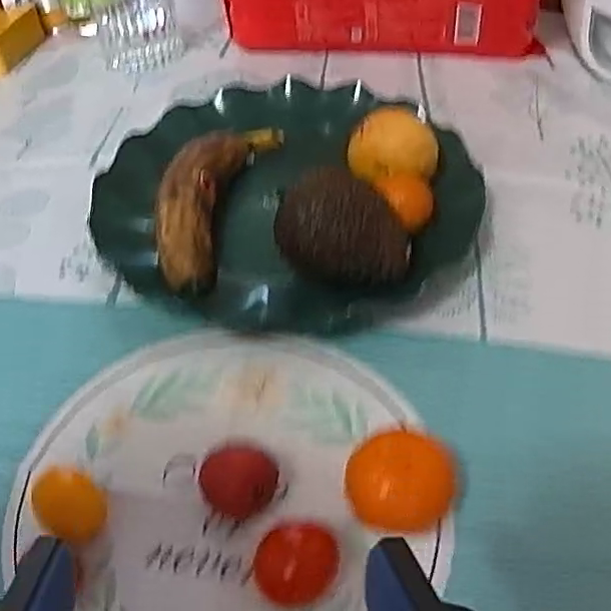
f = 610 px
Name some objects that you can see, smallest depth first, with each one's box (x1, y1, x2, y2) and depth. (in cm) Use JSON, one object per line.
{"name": "red tomato", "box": [252, 522, 340, 608], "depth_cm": 22.5}
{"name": "orange fruit", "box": [345, 429, 457, 533], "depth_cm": 22.8}
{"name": "red tomato", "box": [198, 443, 279, 521], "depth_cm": 24.4}
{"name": "orange fruit", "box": [29, 466, 107, 545], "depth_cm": 25.4}
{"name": "brown avocado", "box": [273, 166, 411, 286], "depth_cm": 28.4}
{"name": "orange fruit", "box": [373, 173, 435, 233], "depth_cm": 31.4}
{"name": "orange fruit", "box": [347, 107, 439, 182], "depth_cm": 32.7}
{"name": "dark green scalloped plate", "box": [89, 77, 486, 336], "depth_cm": 32.9}
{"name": "brown banana", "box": [154, 129, 282, 293], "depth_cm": 34.1}

